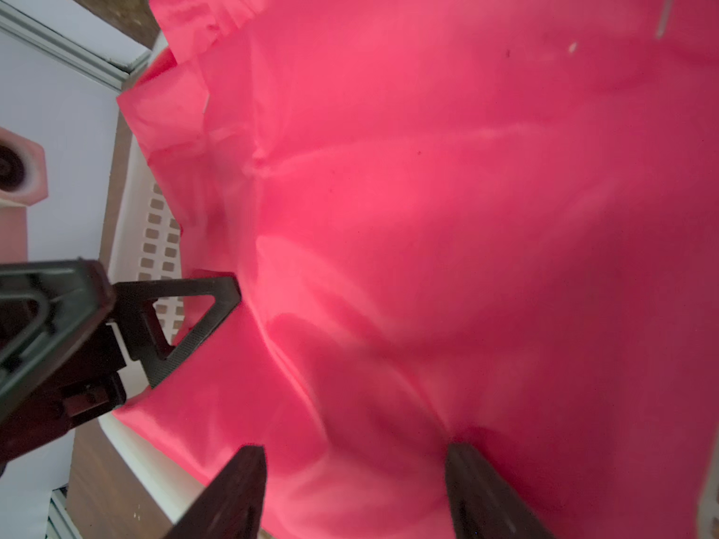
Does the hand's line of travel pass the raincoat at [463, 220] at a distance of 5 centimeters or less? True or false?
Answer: False.
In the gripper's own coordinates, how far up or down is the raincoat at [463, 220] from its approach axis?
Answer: Up by 6.3 centimeters.
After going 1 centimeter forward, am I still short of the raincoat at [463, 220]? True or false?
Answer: True.
